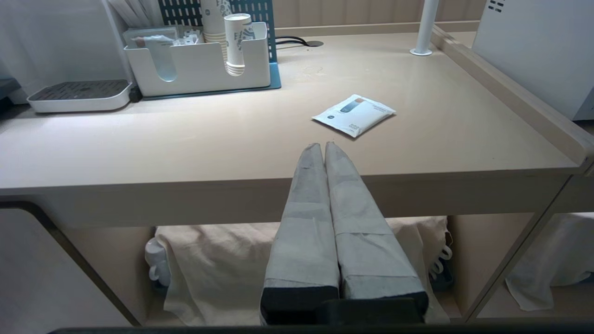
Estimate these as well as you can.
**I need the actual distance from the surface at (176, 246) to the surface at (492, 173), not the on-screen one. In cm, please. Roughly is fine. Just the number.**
68

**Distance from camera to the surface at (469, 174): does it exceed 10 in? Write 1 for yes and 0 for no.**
1

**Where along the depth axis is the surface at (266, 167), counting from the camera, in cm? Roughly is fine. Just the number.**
45

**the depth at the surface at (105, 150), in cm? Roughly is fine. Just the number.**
50

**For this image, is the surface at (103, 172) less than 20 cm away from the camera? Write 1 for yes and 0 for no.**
0

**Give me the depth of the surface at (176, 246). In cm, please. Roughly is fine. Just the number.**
74

